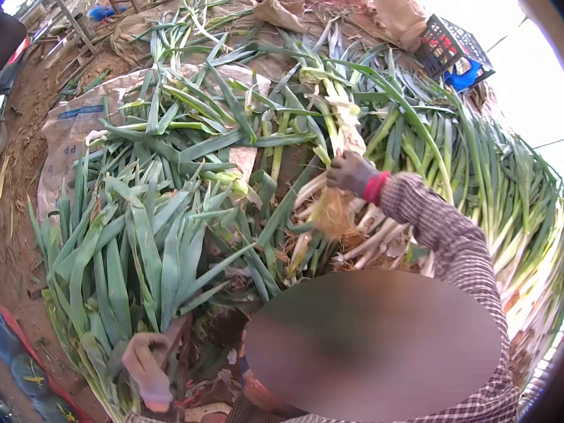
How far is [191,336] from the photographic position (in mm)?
617

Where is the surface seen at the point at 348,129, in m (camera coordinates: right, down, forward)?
(0.175, -0.212, 0.516)

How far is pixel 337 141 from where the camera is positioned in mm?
558

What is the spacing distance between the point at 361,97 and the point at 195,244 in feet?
2.358

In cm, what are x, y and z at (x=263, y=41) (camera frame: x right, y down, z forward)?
(-6.1, -73.6, 72.7)

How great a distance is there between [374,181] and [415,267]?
1.032 ft

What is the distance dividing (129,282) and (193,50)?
921mm

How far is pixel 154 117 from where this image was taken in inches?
19.94

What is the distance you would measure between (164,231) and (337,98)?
625mm

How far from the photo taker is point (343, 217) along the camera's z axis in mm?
445

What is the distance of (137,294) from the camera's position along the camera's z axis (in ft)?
1.052

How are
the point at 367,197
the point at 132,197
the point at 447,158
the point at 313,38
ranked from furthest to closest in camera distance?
the point at 313,38 → the point at 447,158 → the point at 367,197 → the point at 132,197

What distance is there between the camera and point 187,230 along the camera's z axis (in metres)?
0.400

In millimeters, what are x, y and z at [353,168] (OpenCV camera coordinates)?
(151, -90, 433)

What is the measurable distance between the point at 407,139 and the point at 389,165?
0.441ft

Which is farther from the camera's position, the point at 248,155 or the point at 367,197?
the point at 248,155

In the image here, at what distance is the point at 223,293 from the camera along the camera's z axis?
64.7cm

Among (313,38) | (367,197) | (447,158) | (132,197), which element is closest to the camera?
(132,197)

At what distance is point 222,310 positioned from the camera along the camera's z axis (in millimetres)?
663

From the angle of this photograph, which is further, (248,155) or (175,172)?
(248,155)

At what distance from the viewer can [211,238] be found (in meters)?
0.601

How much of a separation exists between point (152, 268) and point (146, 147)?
0.398 m

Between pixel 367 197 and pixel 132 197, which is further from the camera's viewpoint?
pixel 367 197
